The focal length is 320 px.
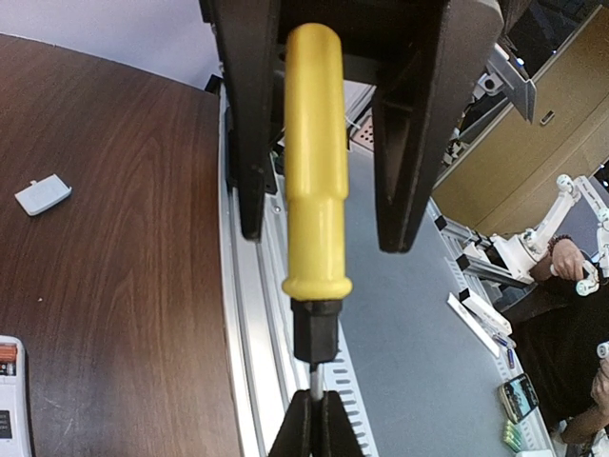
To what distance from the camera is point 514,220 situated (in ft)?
7.30

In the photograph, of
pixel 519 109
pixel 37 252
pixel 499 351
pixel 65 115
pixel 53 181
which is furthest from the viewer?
pixel 519 109

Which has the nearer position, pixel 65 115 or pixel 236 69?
pixel 236 69

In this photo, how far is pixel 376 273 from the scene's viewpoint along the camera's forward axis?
432 millimetres

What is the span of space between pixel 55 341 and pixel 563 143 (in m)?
2.88

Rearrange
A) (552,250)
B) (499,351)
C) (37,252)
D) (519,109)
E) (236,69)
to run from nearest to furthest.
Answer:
(236,69), (37,252), (499,351), (519,109), (552,250)

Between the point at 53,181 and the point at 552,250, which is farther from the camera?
the point at 552,250

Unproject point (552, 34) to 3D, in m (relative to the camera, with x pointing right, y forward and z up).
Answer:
(2.270, 2.017, 1.919)

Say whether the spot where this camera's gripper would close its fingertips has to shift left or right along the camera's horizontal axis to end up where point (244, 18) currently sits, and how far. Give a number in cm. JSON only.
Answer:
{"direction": "left", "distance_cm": 1.7}

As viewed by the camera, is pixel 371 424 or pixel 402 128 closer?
pixel 402 128

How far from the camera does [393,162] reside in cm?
10.1

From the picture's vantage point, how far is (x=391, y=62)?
0.10 m

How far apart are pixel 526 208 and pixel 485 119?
38.59 inches

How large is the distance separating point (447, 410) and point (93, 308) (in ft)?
1.29

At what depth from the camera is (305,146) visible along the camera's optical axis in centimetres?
7.8

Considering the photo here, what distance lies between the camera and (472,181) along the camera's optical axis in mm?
2539

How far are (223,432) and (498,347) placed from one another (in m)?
0.51

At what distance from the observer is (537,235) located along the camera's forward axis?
2.457ft

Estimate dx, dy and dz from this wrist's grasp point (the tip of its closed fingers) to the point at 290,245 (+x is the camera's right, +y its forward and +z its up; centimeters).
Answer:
(-0.7, -1.2, 5.1)

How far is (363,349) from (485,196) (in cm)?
258.0

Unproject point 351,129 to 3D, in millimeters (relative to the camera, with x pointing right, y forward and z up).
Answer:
(88, 692, 243)

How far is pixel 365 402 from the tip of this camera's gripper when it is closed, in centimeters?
22.3

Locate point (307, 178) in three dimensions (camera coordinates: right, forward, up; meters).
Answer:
(-0.001, 0.078, 0.015)

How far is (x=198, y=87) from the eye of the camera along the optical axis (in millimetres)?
540

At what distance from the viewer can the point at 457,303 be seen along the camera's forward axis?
1.638ft

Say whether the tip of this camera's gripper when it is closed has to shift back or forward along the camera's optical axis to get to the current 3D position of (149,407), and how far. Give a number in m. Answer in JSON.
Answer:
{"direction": "forward", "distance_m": 0.087}

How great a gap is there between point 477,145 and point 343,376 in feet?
9.26
